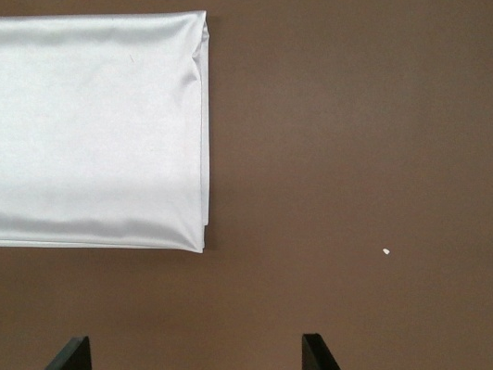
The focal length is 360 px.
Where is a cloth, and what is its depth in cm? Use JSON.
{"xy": [65, 123], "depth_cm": 55.0}
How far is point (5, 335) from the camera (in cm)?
62.4
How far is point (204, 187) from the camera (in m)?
0.548
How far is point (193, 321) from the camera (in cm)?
59.4
